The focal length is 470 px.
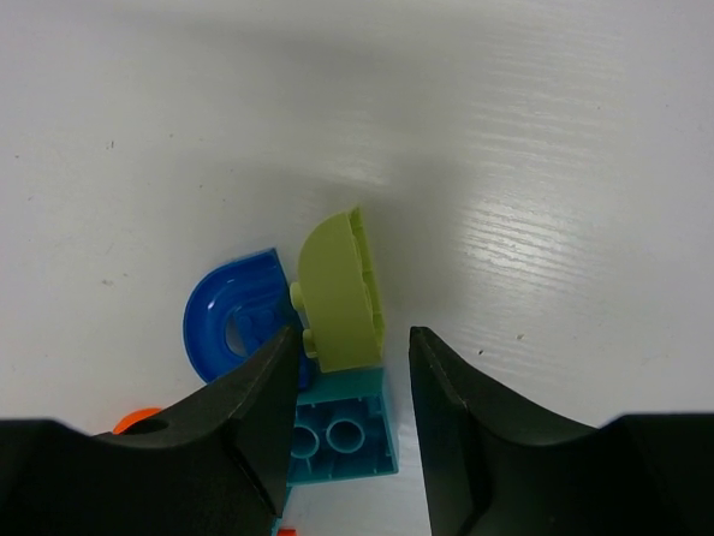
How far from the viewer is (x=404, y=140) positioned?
0.526 feet

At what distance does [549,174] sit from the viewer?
158 millimetres

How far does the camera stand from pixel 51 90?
16.9cm

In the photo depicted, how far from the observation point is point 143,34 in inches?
6.38

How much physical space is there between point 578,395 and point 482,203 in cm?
8.0

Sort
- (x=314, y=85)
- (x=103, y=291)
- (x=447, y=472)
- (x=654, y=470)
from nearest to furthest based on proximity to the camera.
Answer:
(x=654, y=470) < (x=447, y=472) < (x=314, y=85) < (x=103, y=291)

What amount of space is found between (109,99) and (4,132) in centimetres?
4.4

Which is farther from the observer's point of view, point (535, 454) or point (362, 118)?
point (362, 118)

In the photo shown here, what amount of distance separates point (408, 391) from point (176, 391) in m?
0.09

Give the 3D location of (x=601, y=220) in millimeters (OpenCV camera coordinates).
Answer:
(83, -16, 159)

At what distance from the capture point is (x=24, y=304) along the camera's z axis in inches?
7.37

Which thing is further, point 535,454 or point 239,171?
point 239,171

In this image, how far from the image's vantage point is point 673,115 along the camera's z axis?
0.493 ft

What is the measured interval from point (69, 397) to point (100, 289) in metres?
0.05

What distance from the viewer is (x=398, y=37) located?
0.15 meters

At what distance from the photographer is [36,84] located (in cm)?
16.9

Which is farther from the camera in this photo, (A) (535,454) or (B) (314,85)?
(B) (314,85)

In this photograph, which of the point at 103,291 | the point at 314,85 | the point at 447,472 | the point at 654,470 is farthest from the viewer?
the point at 103,291

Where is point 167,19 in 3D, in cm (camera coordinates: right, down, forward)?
(-6.5, -8.5, 16.0)

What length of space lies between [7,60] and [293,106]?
0.345 ft

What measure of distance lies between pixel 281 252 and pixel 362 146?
48mm

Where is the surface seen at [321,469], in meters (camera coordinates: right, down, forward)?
(-0.012, 0.070, 0.164)

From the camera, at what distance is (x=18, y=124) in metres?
0.17
